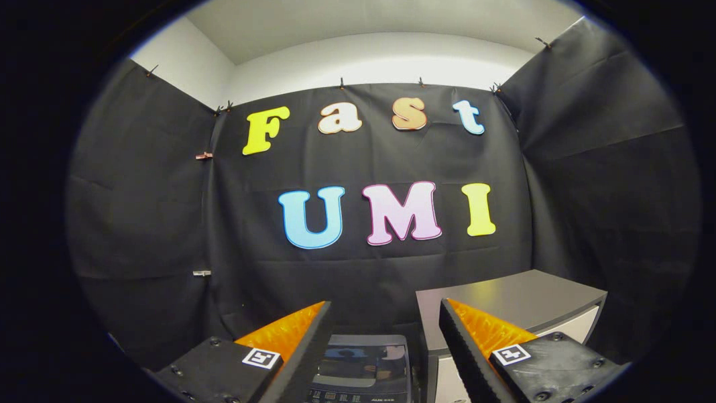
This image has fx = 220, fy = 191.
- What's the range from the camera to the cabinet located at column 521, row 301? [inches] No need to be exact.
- 12in.
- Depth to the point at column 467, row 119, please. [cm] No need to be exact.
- Estimated at 111cm.
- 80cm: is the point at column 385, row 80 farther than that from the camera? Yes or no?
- Yes
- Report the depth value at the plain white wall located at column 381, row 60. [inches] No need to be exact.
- 48in, roughly.
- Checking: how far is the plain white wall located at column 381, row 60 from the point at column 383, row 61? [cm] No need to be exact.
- Looks like 2cm.
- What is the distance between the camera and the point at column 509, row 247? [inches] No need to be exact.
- Looks like 37in.
